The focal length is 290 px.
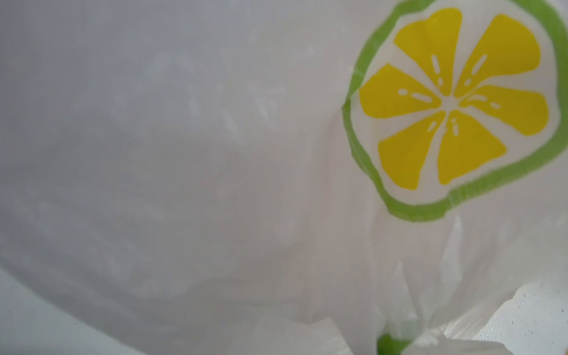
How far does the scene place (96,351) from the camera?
21.9cm

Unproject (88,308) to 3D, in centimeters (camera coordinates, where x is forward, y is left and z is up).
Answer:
(21.3, 11.2, -7.3)

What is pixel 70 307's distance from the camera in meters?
0.213

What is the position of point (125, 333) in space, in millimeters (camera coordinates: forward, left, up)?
(212, 93, -89)

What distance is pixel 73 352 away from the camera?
8.58 inches

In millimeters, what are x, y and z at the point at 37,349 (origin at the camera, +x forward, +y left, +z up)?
(217, 139, -94)

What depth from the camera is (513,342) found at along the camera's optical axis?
228mm

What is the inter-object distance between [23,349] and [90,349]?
0.104ft

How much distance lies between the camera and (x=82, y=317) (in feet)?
0.700

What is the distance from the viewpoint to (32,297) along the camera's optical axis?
21.5 cm

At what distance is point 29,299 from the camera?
8.46 inches

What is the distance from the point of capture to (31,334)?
217 mm

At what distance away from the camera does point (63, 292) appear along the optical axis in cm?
21.2
